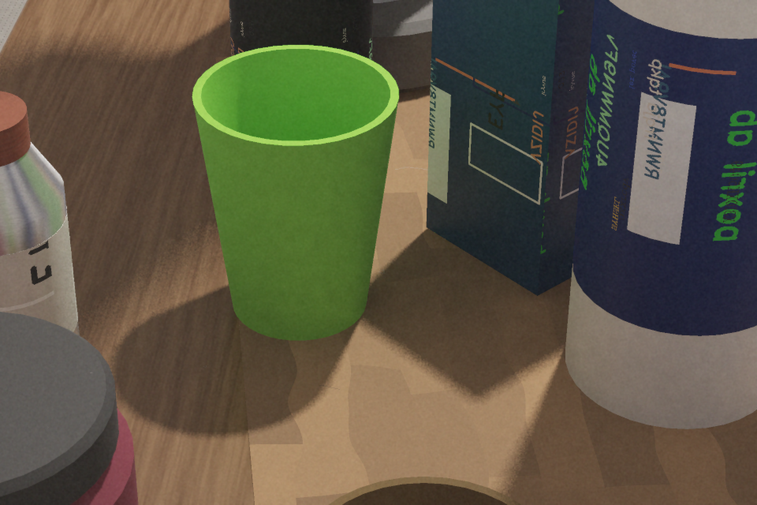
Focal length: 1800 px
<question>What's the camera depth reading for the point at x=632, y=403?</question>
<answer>61.8 centimeters</answer>
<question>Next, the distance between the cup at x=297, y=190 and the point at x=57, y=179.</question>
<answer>8.2 centimeters</answer>
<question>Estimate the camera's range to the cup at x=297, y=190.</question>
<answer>61.2 centimeters</answer>
